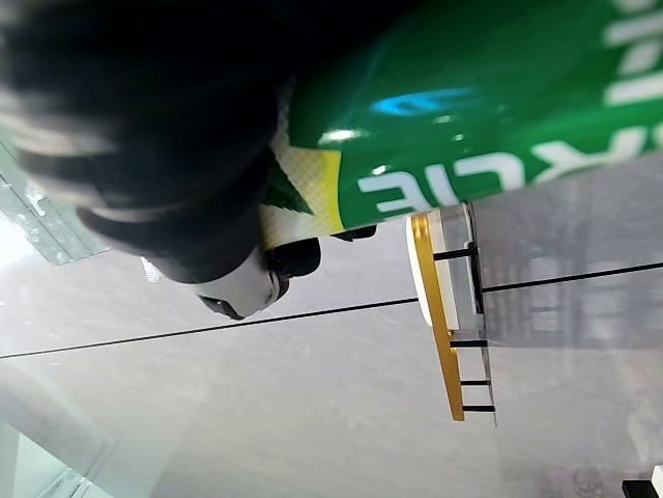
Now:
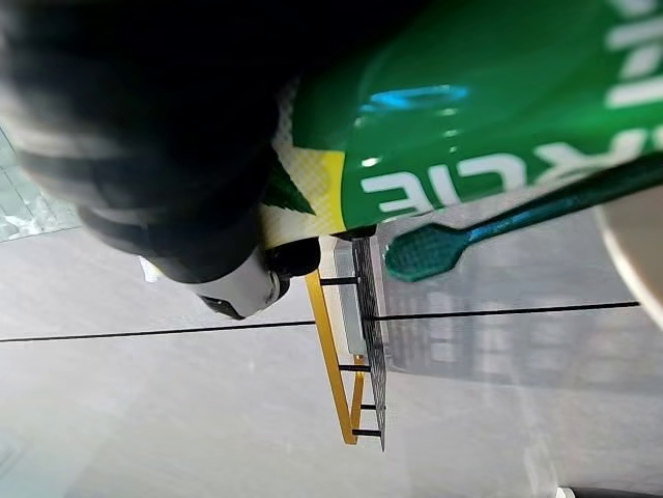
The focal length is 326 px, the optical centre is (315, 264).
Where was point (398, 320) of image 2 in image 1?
[495, 291]
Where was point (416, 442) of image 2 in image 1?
[513, 415]
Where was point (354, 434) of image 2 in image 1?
[463, 410]
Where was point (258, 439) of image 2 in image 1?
[344, 419]
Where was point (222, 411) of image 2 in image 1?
[308, 394]
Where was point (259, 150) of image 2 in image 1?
on the gripper
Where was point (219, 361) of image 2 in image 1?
[303, 347]
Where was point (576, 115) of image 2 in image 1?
on the gripper
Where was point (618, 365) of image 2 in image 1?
out of view
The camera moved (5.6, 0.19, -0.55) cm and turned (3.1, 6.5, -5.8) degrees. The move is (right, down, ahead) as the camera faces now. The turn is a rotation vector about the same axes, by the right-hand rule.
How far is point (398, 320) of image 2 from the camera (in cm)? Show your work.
In image 1: (495, 291)
Lens distortion: small
Corrected for the turn = (495, 291) rotated by (-3.1, -6.5, 5.8) degrees = (446, 322)
Shift in x = 446 - 398 = 48 px
Pixels from centre = 446 - 315 = 131 px
Depth = (focal length * move right - pixels from centre * move ahead) / shift = (326 * 5.6 - 131 * (-0.55)) / 48 = (1825.6 - (-72.05)) / 48 = 1897.65 / 48 = 39.5 cm
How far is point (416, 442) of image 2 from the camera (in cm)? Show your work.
In image 1: (513, 415)
Lens distortion: small
Corrected for the turn = (513, 415) rotated by (-3.1, -6.5, 5.8) degrees = (454, 445)
Shift in x = 454 - 416 = 38 px
Pixels from centre = 454 - 315 = 139 px
Depth = (focal length * move right - pixels from centre * move ahead) / shift = (326 * 5.6 - 139 * (-0.55)) / 38 = (1825.6 - (-76.45)) / 38 = 1902.05 / 38 = 50.1 cm
